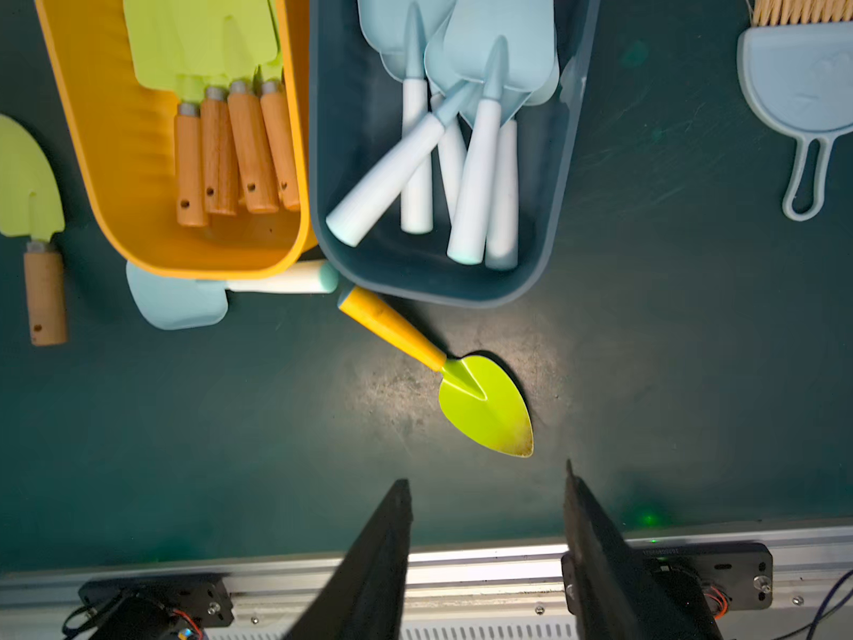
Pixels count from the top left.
Input: The yellow box at pixel (x=119, y=116), left of the hand or right of it? Tell me briefly.
Output: It's left for the yellow box at pixel (x=119, y=116).
Input: Gripper vs the yellow box at pixel (x=119, y=116) in the camera picture: move up or move down to point straight at it? Tell me briefly.
Output: Up, in its own frame.
Input: Distance from the end of the fingers to the lime-green shovel at pixel (x=482, y=403), please. No need to be exact. Tell me briefly.
Output: I'd put it at 24 centimeters.
Input: Determine the axial distance between the fingertips and the yellow box at pixel (x=119, y=116). No need to be exact. Tell me briefly.
Output: 23 centimeters or so.
